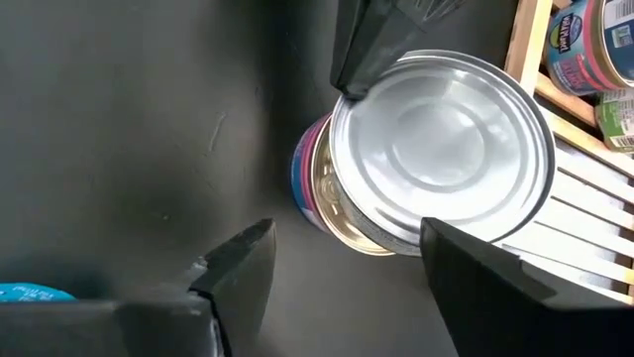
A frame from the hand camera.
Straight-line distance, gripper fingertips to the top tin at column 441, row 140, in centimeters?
Estimated at 5.6 centimeters.
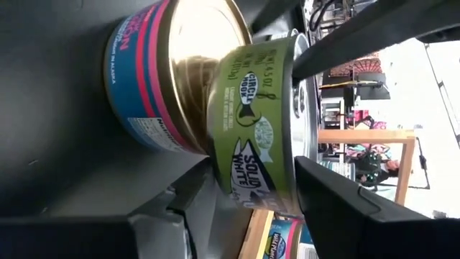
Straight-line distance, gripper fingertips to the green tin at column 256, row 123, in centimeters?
Estimated at 3.3 centimeters.
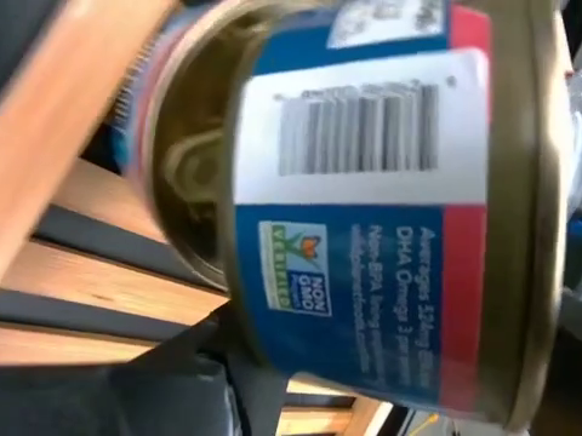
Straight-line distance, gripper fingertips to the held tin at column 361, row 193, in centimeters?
Estimated at 6.0 centimeters.
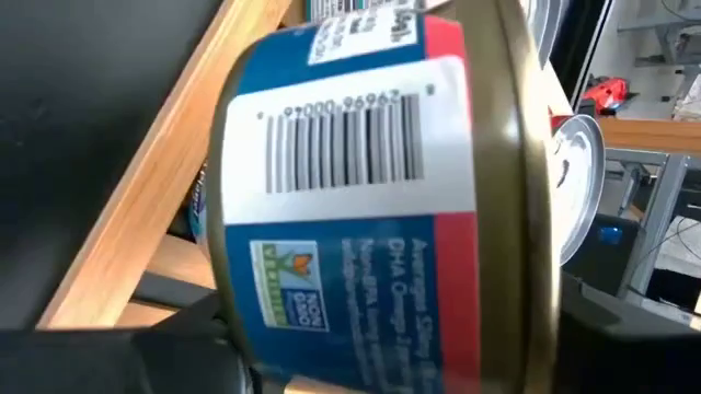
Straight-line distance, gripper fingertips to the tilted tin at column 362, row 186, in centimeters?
Estimated at 5.8 centimeters.
